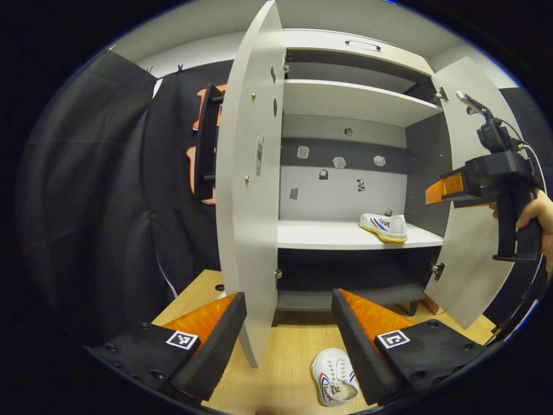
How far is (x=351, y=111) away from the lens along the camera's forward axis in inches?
21.65

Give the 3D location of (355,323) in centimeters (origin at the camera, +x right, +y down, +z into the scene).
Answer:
(4.8, 8.3, 8.6)

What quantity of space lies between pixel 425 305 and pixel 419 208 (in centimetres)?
44.0

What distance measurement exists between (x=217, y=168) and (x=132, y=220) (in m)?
0.974

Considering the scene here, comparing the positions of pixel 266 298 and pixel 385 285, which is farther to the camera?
pixel 385 285

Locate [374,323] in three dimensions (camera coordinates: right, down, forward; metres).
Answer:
(0.060, 0.083, 0.081)

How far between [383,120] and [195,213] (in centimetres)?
97.4

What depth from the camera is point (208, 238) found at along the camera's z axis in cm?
88.1

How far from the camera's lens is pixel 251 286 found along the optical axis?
19.7 cm

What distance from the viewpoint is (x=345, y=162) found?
64.3cm

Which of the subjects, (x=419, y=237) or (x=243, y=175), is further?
(x=419, y=237)

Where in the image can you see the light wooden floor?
(283,368)

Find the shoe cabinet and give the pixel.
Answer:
(347, 57)

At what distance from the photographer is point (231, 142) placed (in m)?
0.134

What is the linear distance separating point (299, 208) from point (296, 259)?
221 mm

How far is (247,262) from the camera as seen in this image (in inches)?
7.28

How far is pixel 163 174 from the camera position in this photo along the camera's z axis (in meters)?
0.843

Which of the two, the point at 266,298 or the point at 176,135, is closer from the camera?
the point at 266,298

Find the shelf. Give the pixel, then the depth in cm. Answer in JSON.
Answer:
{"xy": [335, 235], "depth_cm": 47.9}

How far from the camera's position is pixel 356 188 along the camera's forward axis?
65.4 centimetres
